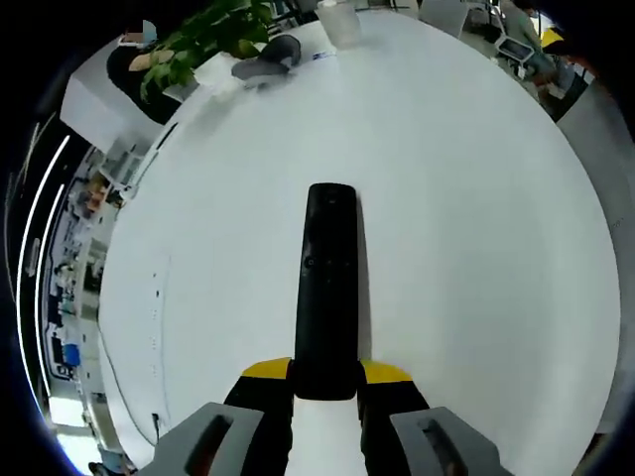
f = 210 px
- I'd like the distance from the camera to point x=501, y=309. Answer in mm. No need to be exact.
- 106 millimeters.
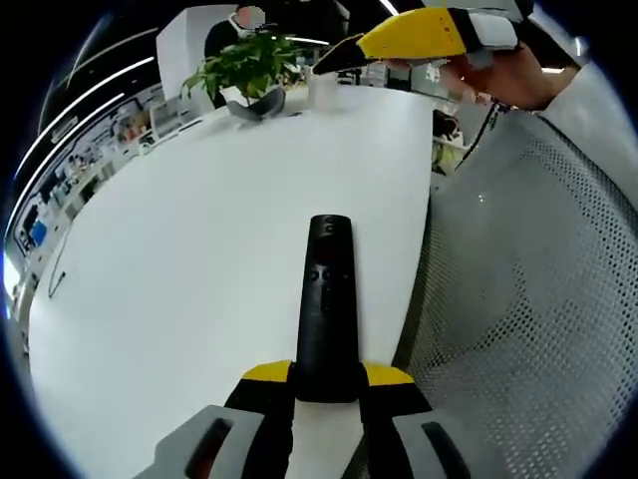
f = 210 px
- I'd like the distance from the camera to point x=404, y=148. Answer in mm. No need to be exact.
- 326 millimeters.
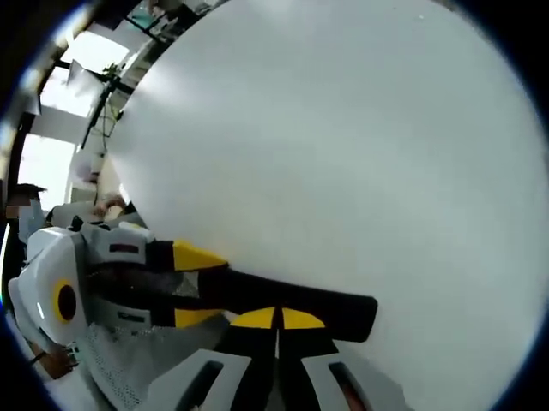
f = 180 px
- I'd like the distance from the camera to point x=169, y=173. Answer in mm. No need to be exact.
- 200 millimeters.
